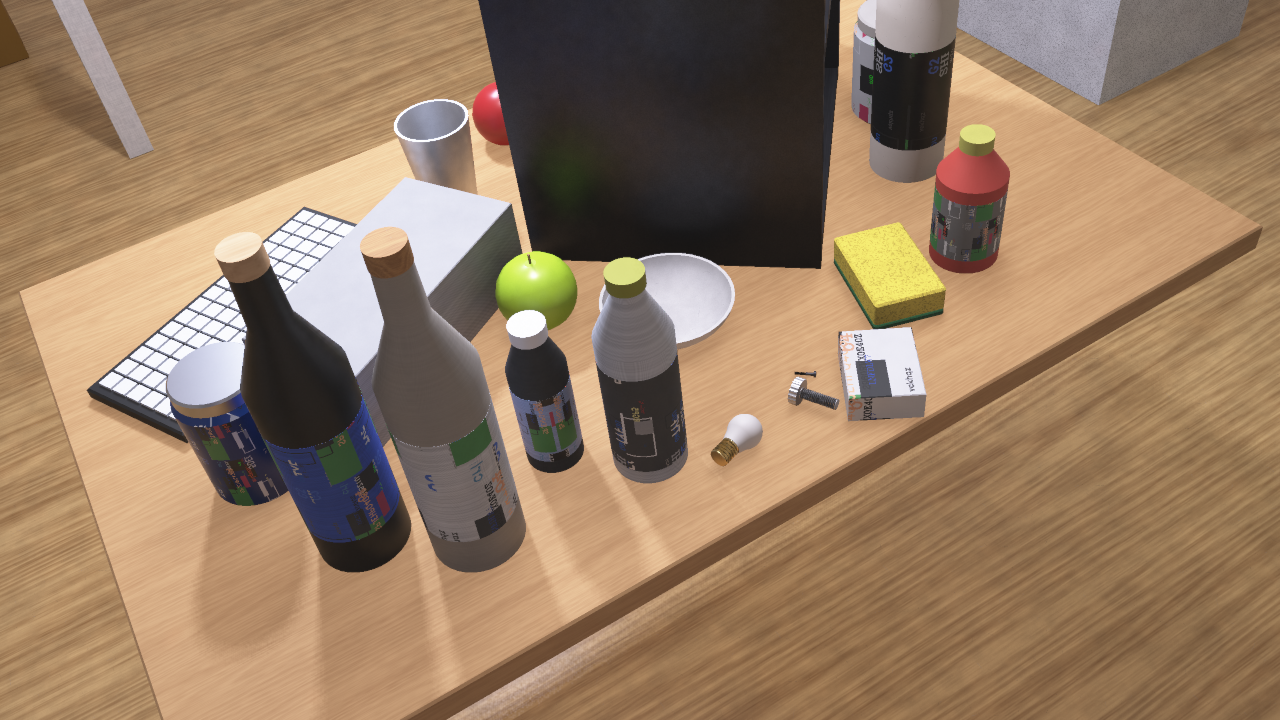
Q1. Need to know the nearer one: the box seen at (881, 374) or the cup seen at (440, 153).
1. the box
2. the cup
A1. 1

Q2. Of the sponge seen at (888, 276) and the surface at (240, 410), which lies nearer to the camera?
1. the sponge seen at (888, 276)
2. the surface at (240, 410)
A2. 2

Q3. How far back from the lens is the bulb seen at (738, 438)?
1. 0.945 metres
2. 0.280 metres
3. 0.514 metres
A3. 1

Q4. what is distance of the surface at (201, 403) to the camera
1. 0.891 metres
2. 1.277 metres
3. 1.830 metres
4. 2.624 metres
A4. 1

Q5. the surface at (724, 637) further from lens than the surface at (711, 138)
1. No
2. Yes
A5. 2

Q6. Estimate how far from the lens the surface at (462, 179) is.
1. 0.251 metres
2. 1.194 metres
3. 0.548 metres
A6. 2

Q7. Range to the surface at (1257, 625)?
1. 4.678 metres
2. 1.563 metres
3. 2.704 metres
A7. 2

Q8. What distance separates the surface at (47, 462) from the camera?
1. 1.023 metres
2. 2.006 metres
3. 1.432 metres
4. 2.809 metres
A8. 2

